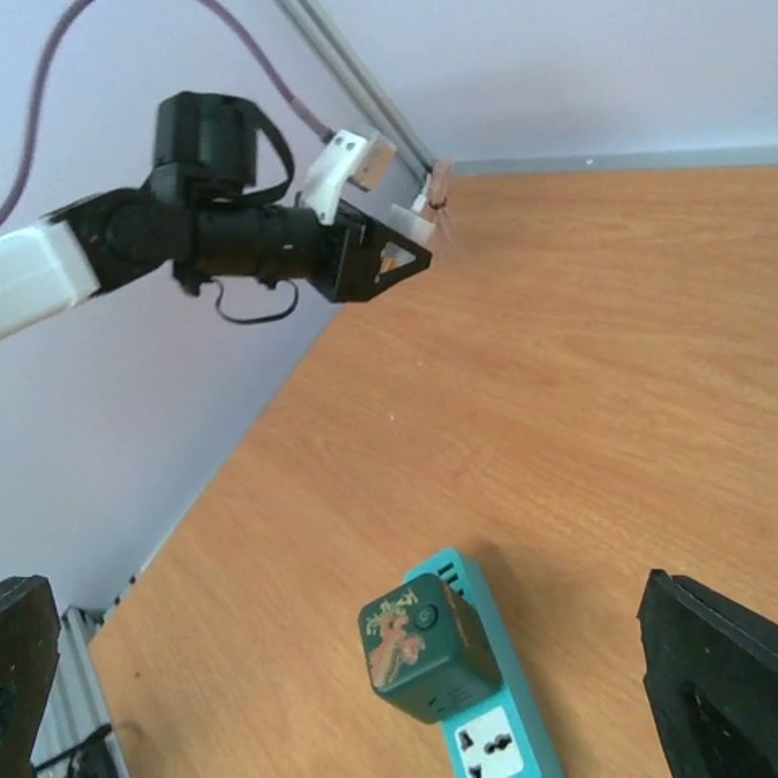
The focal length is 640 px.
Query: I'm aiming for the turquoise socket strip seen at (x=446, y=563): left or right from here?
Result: right
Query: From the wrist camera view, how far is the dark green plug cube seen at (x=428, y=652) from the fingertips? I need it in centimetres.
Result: roughly 26.6 cm
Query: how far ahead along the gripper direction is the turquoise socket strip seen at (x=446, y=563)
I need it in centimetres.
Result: roughly 26.5 cm
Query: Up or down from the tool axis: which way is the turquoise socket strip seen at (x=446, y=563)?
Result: down
